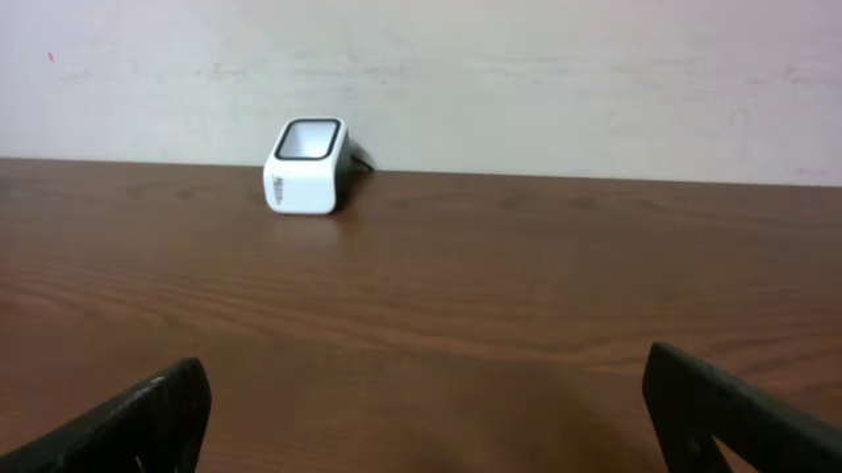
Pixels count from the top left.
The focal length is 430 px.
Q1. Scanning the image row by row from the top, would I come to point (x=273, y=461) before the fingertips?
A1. no

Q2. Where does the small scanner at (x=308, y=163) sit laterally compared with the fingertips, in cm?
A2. left 12.7

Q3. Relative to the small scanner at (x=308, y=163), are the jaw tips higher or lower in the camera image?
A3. lower

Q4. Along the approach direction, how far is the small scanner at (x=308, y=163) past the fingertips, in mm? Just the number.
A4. 405

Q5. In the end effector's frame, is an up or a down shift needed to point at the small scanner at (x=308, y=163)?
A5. down

